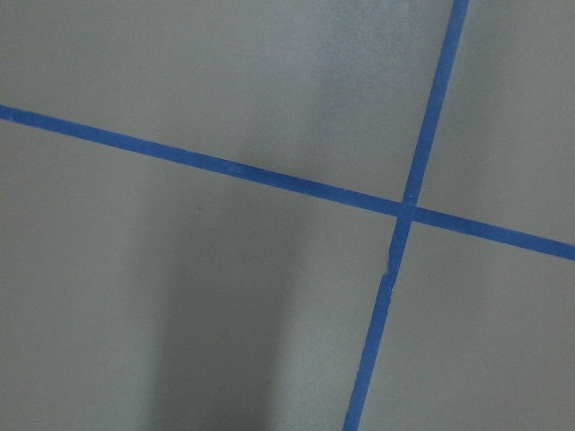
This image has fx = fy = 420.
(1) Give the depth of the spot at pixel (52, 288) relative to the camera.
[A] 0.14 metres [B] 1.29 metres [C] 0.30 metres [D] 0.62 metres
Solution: C
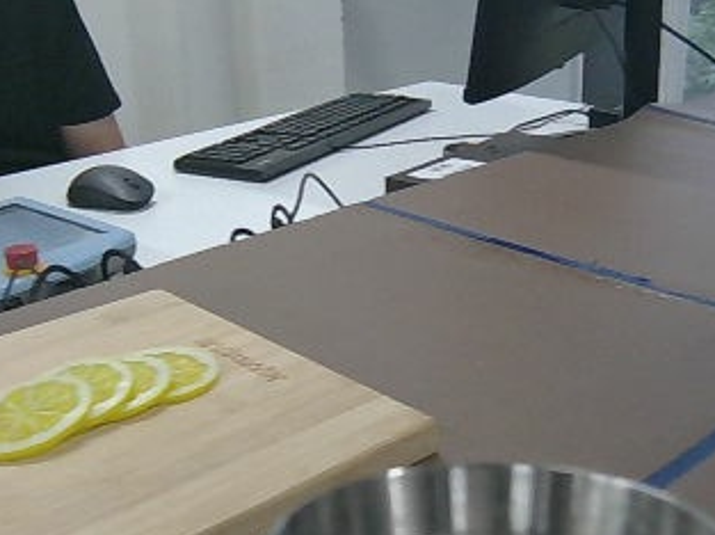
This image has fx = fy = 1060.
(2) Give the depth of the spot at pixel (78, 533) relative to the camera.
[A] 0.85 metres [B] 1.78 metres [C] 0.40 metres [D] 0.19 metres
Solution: C
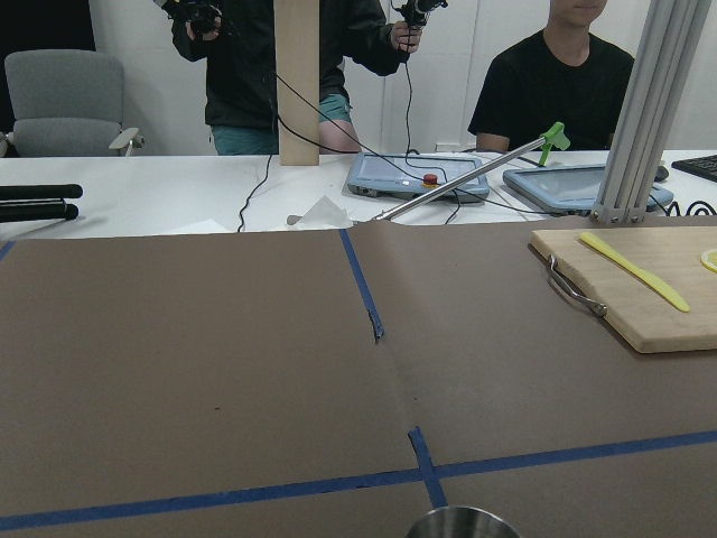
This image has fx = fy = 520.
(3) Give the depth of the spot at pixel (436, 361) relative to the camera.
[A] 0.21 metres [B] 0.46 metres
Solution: B
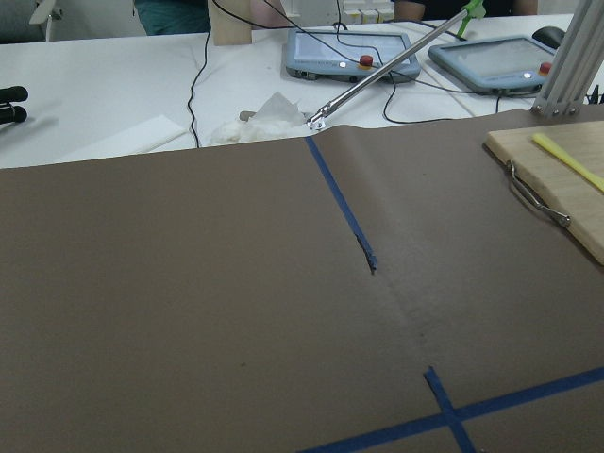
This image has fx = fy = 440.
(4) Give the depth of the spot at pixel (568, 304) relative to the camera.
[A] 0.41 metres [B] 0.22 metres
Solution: A
